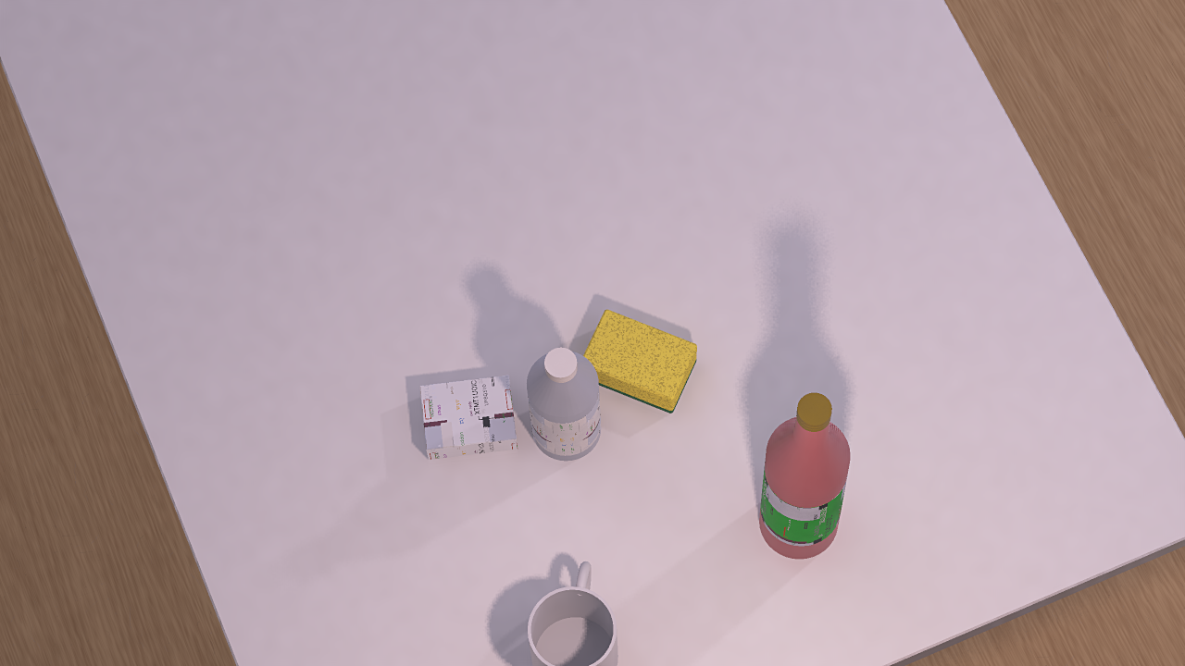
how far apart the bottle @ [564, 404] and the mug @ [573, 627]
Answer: 22 centimeters
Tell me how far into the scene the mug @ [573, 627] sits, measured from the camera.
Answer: 263 centimeters
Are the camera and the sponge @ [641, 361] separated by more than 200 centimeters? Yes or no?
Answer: yes
